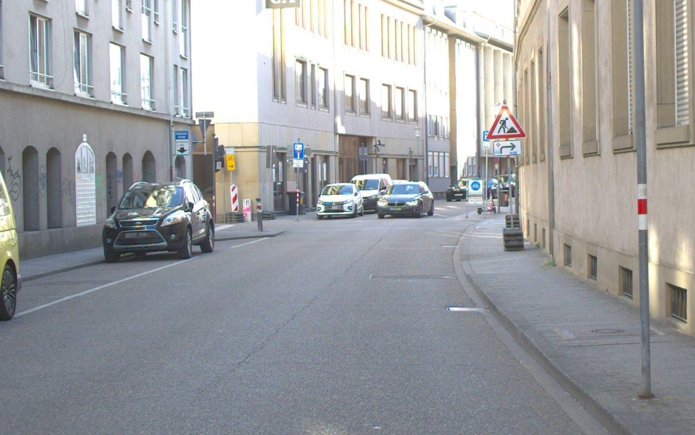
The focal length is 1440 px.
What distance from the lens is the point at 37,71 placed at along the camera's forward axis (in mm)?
30072

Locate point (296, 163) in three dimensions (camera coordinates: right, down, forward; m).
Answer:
(-2.26, -2.38, 63.79)

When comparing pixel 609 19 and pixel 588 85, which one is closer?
pixel 609 19

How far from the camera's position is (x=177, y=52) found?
43344 millimetres

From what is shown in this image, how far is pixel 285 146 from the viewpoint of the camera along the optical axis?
59.5m

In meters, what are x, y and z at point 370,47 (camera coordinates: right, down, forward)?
(1.23, -9.17, 78.16)

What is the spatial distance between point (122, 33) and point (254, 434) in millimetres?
29092

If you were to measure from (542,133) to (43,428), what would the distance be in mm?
24921

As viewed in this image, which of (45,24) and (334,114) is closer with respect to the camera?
(45,24)

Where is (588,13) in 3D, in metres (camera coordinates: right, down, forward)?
(3.45, -2.89, 20.55)

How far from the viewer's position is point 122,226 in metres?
30.3

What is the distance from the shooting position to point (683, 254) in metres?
13.9

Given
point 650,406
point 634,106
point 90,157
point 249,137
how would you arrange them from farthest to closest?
point 249,137
point 90,157
point 634,106
point 650,406

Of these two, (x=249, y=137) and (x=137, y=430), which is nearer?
(x=137, y=430)

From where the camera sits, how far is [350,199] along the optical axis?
60814 millimetres

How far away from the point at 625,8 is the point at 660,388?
7599mm

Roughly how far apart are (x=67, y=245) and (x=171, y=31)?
1258 centimetres

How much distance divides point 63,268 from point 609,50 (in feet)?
42.1

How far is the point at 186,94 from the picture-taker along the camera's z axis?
44.2m

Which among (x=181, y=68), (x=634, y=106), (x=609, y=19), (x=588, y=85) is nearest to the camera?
(x=634, y=106)

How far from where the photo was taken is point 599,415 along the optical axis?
9721 mm

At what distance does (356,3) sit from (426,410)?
2621 inches

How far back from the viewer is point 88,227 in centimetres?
3370
